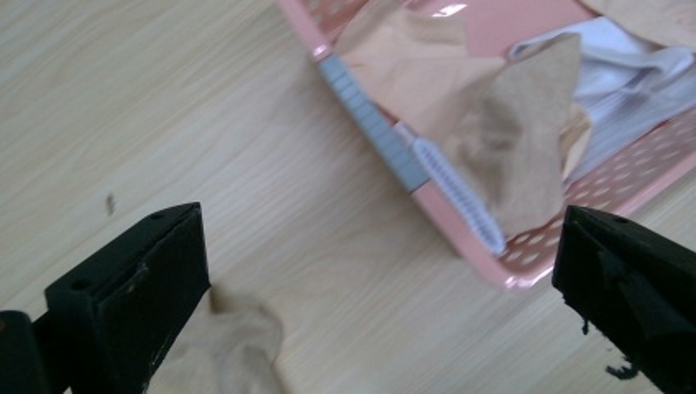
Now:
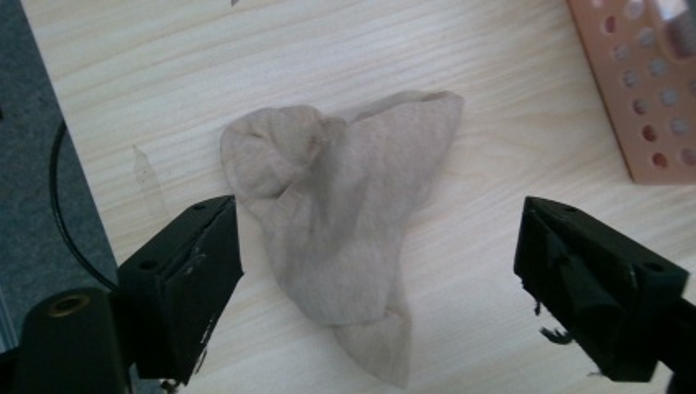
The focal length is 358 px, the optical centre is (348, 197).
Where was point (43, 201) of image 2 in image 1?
hidden
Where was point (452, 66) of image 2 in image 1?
[287, 209]
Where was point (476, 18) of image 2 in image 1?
[297, 165]
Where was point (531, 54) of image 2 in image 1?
[347, 180]
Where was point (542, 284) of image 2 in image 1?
on the gripper
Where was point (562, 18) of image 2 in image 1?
[364, 143]
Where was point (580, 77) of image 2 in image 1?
[392, 185]
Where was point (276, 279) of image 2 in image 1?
out of view
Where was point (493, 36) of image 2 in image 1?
[313, 175]
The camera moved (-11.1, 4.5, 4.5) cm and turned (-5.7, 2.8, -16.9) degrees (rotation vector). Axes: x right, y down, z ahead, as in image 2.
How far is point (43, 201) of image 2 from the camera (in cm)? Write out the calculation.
Match in image 1: hidden, so can't triangulate
Depth by eye ~ 86.9 cm
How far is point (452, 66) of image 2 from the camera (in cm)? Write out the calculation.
Match in image 1: (287, 209)
Lens distortion: small
With the camera's turn undone = (287, 209) rotated by (5.7, -2.8, 16.9) degrees = (273, 153)
Disparity in x = 273 - 452 = -179 px
Pixels from centre = 273 - 348 = -75 px
Depth = (focal length * move right - pixels from centre * move ahead) / disparity = (358 * (-11.1) - (-75) * 4.5) / (-179) = (-3973.8 - (-337.5)) / (-179) = -3636.3 / (-179) = 20.3 cm
